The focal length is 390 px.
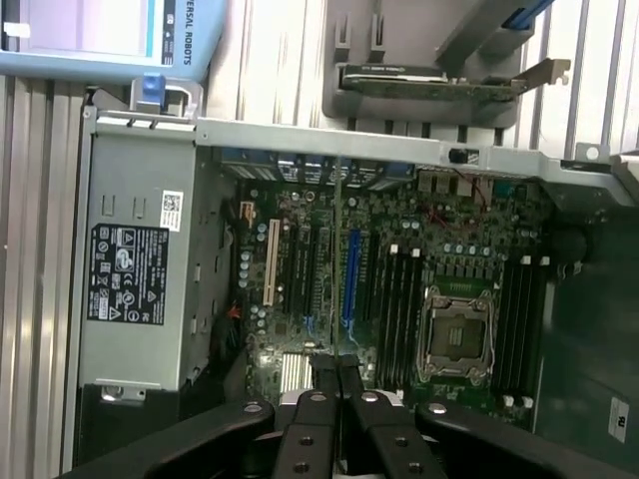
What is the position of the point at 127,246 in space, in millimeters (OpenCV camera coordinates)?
(-124, 2, 253)

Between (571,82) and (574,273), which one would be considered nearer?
(574,273)

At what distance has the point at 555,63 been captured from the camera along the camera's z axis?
29.6cm

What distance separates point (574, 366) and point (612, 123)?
0.885 ft

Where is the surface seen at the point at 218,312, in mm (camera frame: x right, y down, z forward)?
(-91, 62, 356)

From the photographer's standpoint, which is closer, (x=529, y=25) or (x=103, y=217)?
(x=103, y=217)

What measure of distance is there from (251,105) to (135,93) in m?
0.16

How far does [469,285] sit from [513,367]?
0.327 feet

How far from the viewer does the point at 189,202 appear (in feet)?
0.83

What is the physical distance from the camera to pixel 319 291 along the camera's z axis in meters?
0.41

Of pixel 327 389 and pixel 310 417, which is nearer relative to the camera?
pixel 310 417

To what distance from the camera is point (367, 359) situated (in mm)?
410

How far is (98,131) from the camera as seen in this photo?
9.68 inches

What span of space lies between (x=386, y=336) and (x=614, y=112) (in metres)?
0.35

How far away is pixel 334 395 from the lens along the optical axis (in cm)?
11.2

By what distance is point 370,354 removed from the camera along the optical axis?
0.41 meters

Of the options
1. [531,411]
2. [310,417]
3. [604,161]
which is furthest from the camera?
[531,411]

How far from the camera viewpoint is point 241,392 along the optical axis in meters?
0.36

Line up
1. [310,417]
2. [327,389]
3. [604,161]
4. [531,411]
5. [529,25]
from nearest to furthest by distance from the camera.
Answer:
[310,417], [327,389], [604,161], [529,25], [531,411]

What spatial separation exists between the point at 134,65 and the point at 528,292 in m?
0.46

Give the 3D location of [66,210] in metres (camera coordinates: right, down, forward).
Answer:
(-0.268, -0.036, 0.414)

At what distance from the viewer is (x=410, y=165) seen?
282 mm

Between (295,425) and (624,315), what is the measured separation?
0.33 m
